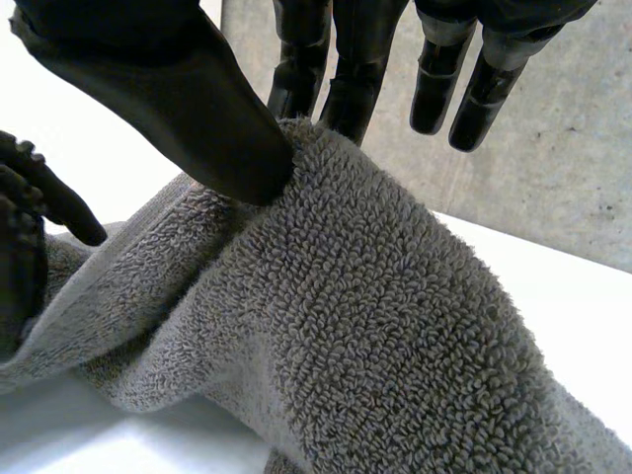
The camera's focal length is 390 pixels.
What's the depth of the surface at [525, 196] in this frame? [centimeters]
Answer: 58 cm
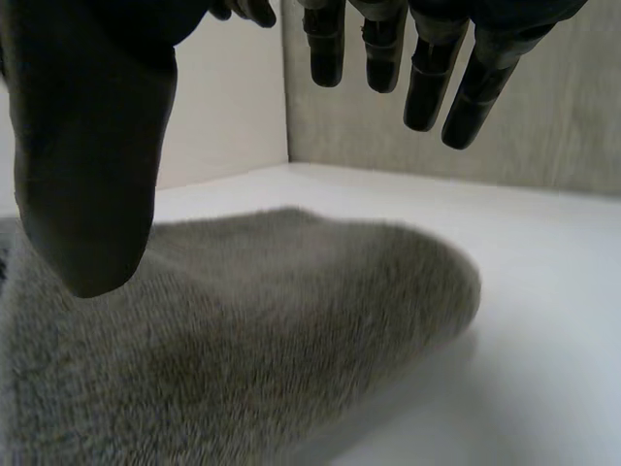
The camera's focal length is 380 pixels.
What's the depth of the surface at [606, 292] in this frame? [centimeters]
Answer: 29 cm
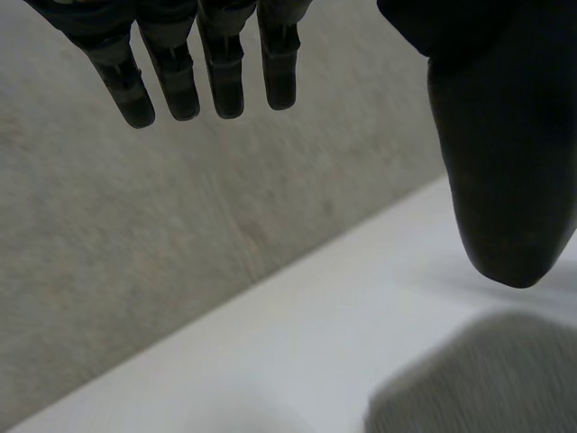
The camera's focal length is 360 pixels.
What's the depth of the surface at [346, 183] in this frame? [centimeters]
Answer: 80 cm
